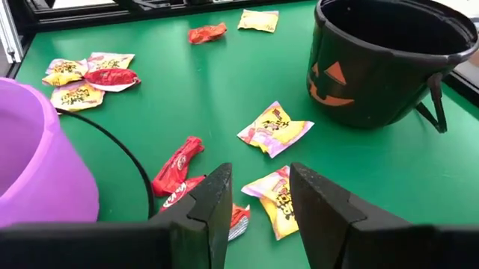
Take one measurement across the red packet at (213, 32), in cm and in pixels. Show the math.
Real size ≈ 7.8 cm
Endpoints: (189, 38), (226, 29)
Size in pixels = √((226 - 189)² + (38 - 29)²) = 38 px
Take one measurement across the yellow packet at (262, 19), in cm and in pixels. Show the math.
Real size ≈ 8.2 cm
Endpoints: (241, 17), (277, 22)
Size in pixels = √((277 - 241)² + (22 - 17)²) = 36 px
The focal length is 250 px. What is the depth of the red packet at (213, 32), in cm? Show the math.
Depth = focal length · real size / size in pixels = 250 · 7.8 / 38 = 51.3 cm
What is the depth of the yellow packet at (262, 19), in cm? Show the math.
Depth = focal length · real size / size in pixels = 250 · 8.2 / 36 = 56.9 cm
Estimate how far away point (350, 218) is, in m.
0.061
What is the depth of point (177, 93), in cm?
39.4
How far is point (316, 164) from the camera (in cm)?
31.1
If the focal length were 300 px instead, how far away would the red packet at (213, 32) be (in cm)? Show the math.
Depth = focal length · real size / size in pixels = 300 · 7.8 / 38 = 61.6 cm
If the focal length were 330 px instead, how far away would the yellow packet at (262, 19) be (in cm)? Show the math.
Depth = focal length · real size / size in pixels = 330 · 8.2 / 36 = 75.2 cm
